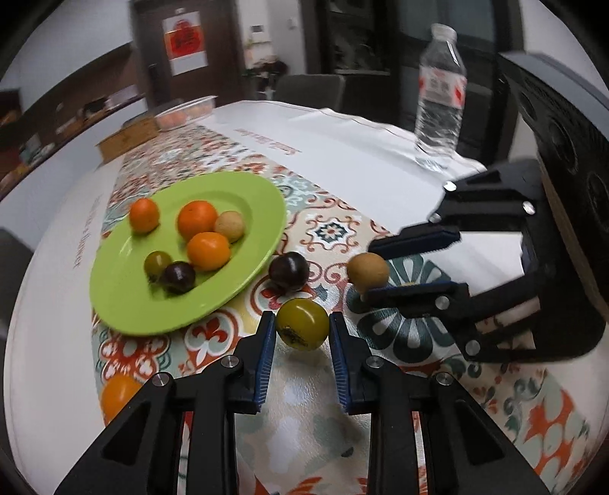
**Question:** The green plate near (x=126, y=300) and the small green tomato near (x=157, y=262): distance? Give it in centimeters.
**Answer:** 4.7cm

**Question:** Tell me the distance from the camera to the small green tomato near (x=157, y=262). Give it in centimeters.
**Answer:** 16.5cm

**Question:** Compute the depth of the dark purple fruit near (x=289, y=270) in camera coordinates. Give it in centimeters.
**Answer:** 15.7cm

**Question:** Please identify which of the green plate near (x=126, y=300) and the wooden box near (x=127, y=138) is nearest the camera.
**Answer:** the green plate

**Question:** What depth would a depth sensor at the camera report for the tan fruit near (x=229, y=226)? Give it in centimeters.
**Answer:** 18.8cm

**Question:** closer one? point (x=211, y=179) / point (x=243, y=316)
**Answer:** point (x=243, y=316)

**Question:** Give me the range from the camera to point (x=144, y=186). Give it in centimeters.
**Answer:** 34.9cm

